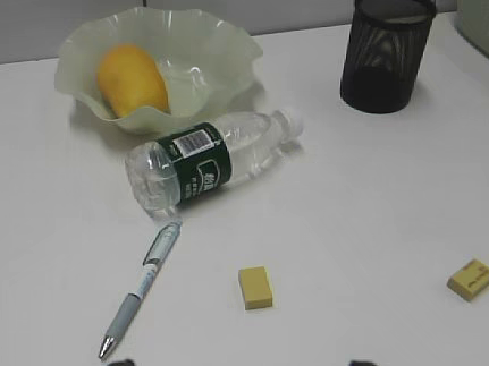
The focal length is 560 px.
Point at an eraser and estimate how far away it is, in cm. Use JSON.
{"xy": [474, 277], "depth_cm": 43.7}
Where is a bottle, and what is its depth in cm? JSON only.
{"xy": [173, 169], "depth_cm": 46.5}
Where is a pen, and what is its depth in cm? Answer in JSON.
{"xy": [165, 240], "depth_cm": 47.3}
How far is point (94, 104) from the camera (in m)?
0.541
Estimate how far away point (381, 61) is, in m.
0.559
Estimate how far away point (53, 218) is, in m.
0.493
